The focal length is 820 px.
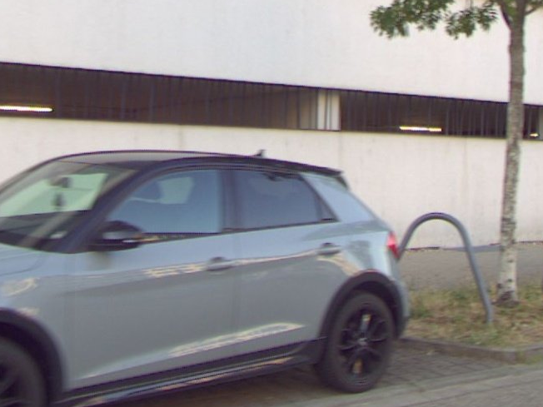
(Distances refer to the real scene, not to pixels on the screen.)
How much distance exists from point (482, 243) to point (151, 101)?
21.5ft

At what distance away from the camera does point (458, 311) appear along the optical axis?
23.7 feet

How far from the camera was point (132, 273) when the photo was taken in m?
4.11

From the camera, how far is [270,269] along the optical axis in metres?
4.84

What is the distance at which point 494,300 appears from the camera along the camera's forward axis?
25.1ft

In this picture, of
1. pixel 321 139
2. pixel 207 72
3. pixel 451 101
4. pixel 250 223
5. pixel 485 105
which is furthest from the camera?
pixel 485 105

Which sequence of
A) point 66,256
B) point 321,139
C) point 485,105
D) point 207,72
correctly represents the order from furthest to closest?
point 485,105 > point 321,139 > point 207,72 > point 66,256

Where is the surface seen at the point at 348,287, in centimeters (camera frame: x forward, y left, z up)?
(530, -46, -50)

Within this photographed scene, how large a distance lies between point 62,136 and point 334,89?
4769mm

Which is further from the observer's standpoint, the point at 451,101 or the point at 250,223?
the point at 451,101

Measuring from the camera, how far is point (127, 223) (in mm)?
4020

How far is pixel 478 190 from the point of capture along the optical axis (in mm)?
14197

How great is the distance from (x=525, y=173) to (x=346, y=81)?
4492 millimetres

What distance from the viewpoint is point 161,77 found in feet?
38.0

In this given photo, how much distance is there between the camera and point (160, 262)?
14.1ft

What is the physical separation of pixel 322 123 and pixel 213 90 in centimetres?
259

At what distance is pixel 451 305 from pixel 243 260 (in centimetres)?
319

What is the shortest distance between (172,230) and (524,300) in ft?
14.4

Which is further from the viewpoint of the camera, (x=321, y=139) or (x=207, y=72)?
(x=321, y=139)

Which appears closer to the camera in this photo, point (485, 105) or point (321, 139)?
point (321, 139)

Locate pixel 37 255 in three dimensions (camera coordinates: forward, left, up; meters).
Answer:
(3.82, 1.12, -0.24)

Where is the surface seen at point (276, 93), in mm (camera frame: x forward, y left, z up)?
(12755, -50, 1643)

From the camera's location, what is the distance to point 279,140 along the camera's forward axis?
11.5 m
